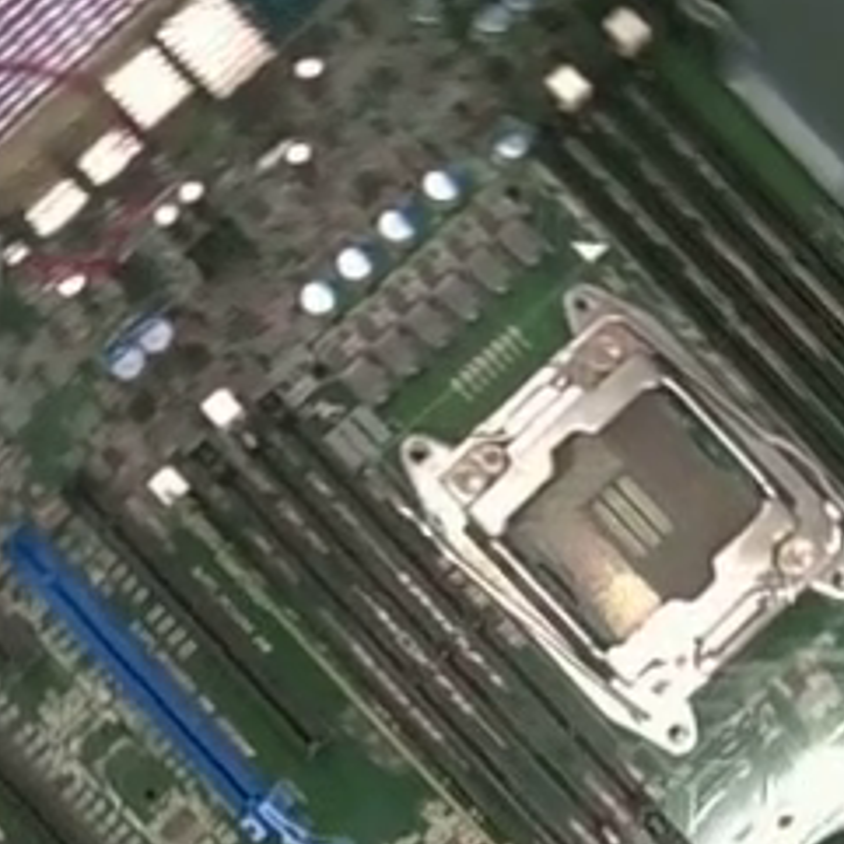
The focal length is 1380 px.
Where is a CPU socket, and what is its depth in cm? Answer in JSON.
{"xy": [639, 523], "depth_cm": 34.2}
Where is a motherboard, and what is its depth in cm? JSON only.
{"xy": [453, 523], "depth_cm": 34.2}
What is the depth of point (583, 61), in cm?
33.6
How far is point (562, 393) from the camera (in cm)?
34.0
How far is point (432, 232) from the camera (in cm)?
34.6
